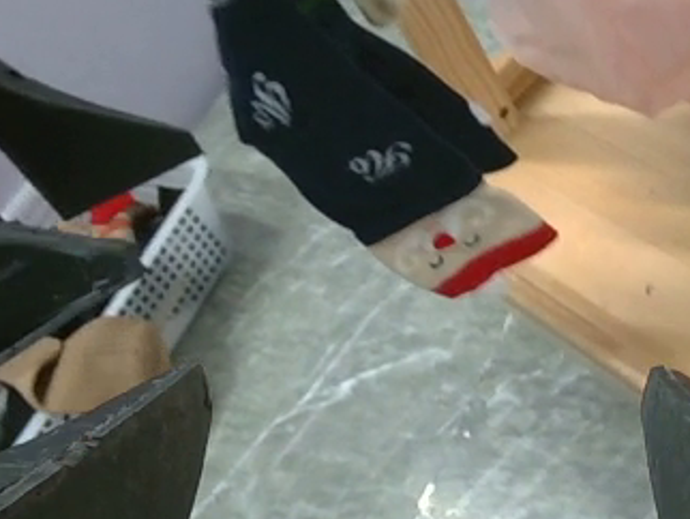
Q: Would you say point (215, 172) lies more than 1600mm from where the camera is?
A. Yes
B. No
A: B. No
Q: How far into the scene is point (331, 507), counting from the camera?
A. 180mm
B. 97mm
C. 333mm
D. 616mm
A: D. 616mm
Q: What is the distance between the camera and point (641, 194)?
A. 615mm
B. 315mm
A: A. 615mm
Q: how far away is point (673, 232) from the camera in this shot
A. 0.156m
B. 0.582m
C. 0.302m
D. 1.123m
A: B. 0.582m
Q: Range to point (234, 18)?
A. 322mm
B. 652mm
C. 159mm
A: A. 322mm
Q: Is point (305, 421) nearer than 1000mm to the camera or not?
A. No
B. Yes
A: B. Yes
